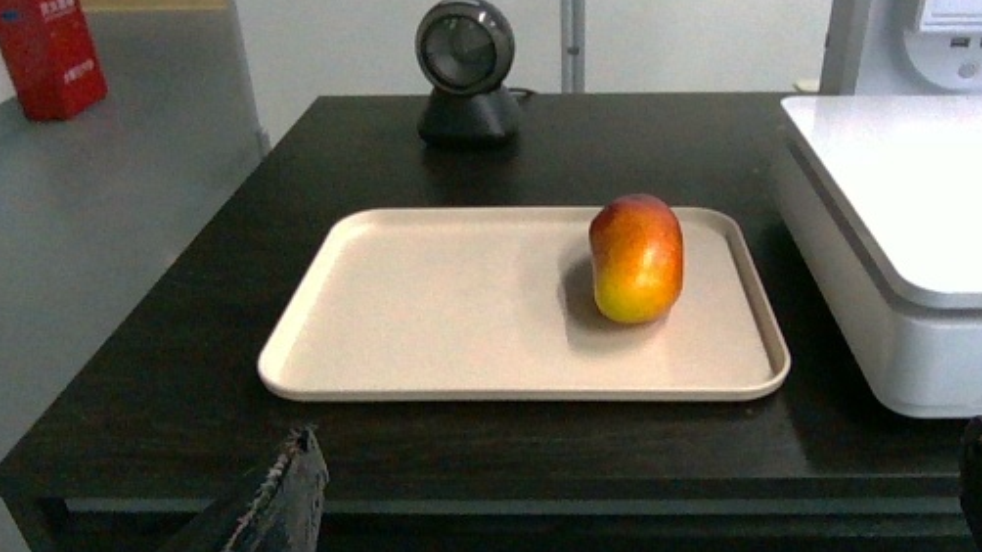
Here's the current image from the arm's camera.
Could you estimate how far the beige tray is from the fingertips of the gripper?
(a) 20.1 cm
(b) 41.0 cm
(b) 41.0 cm

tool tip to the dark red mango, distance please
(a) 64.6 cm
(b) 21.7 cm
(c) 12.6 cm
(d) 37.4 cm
(d) 37.4 cm

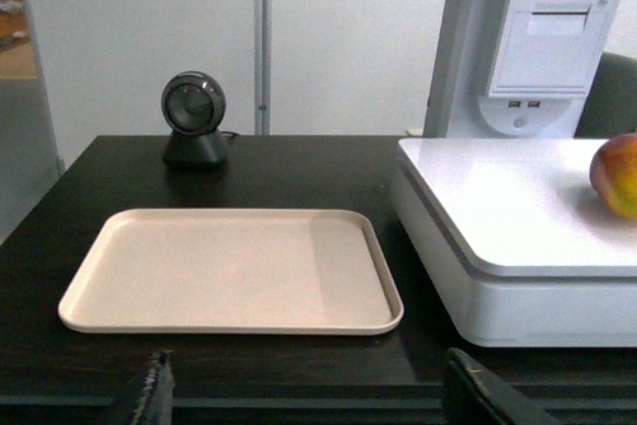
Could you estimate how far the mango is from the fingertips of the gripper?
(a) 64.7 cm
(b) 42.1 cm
(b) 42.1 cm

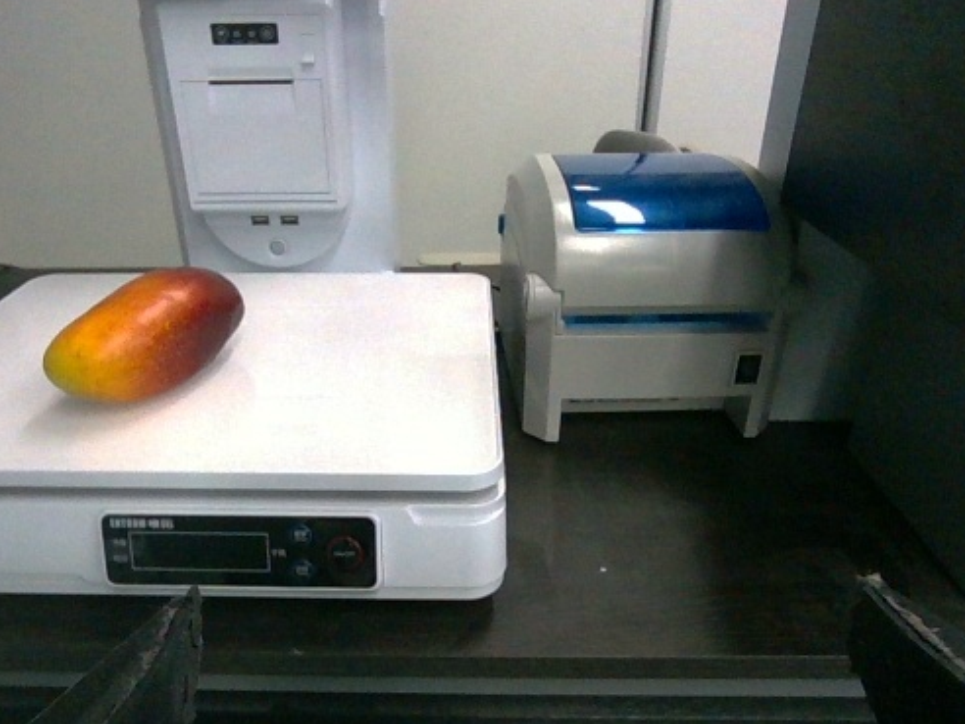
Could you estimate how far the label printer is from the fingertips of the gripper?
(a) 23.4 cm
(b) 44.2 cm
(b) 44.2 cm

